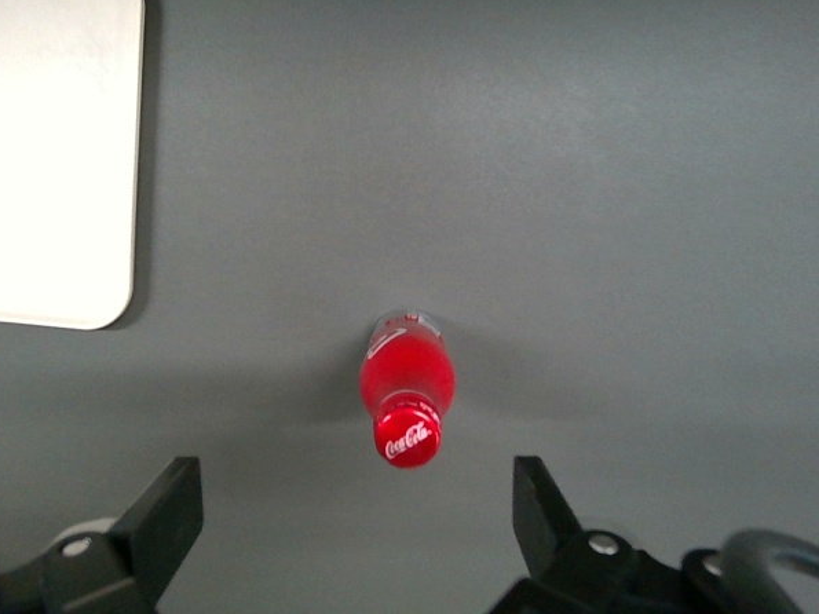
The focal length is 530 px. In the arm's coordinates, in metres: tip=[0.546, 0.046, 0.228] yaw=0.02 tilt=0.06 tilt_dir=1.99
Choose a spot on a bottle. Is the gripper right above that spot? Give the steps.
Bottle: at (423, 383)
Spot straight below the gripper: (369, 380)
Error right in the image ≈ 0.024 m
Error up in the image ≈ 0.003 m
Image right, in the arm's axes = (cos(yaw), sin(yaw)) = (cos(0.02), sin(0.02)) = (1.000, 0.020)
Image up, in the arm's axes = (-sin(yaw), cos(yaw)) = (-0.020, 1.000)
Move = error right * image right + error up * image up = 0.024 * (1.000, 0.020) + 0.003 * (-0.020, 1.000) = (0.024, 0.003) m
Target = tip + move = (0.546, 0.046) + (0.024, 0.003) = (0.570, 0.049) m
Length of the move = sqrt(0.024^2 + 0.003^2) = 0.024 m
Lined up (within 0.02 m)? 0.024 >= 0.02, so no
